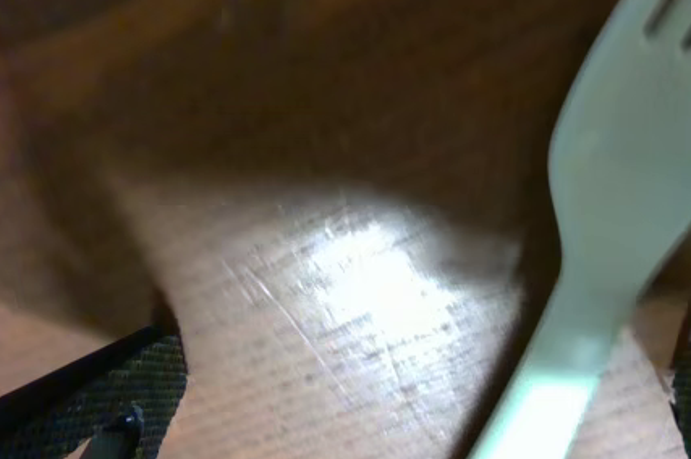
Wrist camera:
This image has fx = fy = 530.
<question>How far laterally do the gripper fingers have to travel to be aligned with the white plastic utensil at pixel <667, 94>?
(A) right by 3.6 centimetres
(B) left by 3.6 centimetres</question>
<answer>(A)</answer>
